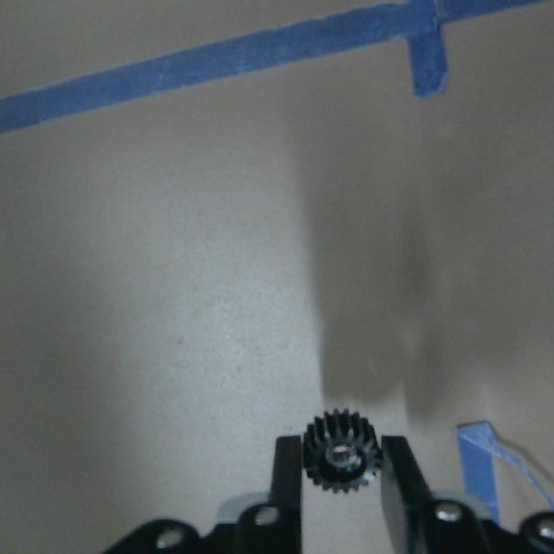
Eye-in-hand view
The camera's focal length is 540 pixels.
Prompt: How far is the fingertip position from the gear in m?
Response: 0.010 meters.

